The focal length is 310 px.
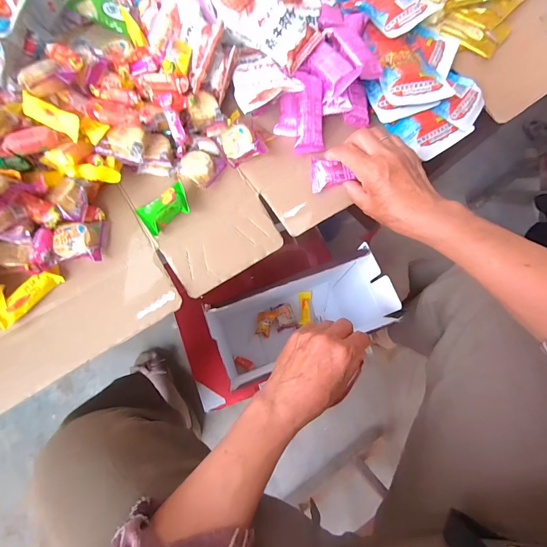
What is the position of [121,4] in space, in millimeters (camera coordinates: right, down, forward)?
(-207, -366, 426)

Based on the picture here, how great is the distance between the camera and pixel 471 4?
19.82 inches

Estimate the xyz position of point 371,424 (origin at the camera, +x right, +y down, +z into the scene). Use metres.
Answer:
(0.230, 0.355, 0.739)

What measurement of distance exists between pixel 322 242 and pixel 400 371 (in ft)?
1.253

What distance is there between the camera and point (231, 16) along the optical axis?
405mm

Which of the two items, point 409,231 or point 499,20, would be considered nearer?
point 409,231

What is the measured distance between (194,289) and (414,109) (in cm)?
38.3

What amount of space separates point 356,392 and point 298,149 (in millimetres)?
590

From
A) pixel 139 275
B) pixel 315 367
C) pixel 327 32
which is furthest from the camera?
pixel 327 32

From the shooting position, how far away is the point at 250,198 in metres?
0.396

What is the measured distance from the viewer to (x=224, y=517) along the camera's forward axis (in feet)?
0.815

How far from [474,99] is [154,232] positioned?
19.02 inches

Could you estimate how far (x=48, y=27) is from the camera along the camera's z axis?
42.8 cm

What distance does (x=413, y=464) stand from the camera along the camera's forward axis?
0.402 m

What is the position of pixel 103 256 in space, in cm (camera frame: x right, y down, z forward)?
(-19.1, -2.0, 35.2)

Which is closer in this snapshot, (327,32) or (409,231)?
(409,231)

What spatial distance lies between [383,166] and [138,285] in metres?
0.297

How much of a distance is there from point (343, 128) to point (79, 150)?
1.061 feet

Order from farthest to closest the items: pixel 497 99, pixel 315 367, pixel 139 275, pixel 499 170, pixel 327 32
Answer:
pixel 499 170 → pixel 497 99 → pixel 327 32 → pixel 139 275 → pixel 315 367

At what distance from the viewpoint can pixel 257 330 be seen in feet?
2.186

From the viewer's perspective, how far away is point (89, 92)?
1.201ft

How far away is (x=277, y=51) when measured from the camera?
396mm
